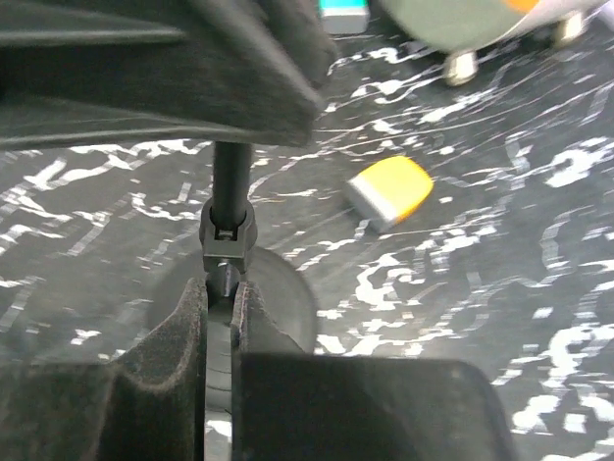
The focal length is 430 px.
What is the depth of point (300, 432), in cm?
3.0
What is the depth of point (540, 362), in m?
0.274
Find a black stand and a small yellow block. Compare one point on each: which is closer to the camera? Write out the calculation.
Black stand: at (228, 262), depth: about 14.8 cm
Small yellow block: at (389, 188), depth: about 30.7 cm
Depths: 14.8 < 30.7
Closer: black stand
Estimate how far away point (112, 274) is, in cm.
30.2
